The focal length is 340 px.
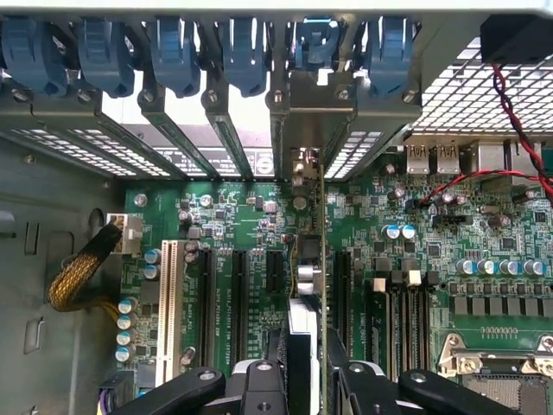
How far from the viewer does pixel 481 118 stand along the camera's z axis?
0.519ft

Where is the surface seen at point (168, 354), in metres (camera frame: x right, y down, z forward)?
(-0.061, 0.082, 0.194)

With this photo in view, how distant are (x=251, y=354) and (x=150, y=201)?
11.4 cm

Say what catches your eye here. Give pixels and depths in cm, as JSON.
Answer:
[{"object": "CPU socket", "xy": [501, 372], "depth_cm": 19.9}, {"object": "motherboard", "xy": [415, 259], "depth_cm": 20.7}, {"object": "gpu", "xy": [308, 268], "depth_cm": 14.8}]

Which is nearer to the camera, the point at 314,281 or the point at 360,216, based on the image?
the point at 314,281

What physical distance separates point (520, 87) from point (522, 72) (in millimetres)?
13

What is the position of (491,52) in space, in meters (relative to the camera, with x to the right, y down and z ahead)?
(0.055, -0.041, 0.086)

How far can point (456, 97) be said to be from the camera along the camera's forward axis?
0.447ft

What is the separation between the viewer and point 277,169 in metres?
0.19

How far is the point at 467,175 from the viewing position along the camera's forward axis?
168 mm

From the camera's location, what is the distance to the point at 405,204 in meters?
0.21

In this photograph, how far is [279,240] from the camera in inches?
8.33

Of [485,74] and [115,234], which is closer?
[485,74]

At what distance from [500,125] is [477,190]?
5.5 cm

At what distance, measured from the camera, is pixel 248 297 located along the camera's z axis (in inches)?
8.15

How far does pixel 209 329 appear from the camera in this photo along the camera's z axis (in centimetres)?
20.6

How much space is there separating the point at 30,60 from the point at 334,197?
0.16 meters
